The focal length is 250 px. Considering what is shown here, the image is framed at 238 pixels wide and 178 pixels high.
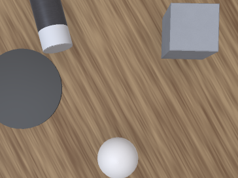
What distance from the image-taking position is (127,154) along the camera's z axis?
248mm

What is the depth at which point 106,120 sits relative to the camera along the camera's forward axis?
0.289 meters

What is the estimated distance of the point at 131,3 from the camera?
0.297 meters

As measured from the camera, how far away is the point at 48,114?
11.18 inches

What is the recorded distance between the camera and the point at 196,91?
0.292 meters

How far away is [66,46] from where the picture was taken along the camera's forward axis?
0.277 m

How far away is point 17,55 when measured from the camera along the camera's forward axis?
28.7cm

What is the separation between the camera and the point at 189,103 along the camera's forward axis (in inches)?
11.46

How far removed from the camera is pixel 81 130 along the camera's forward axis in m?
0.287
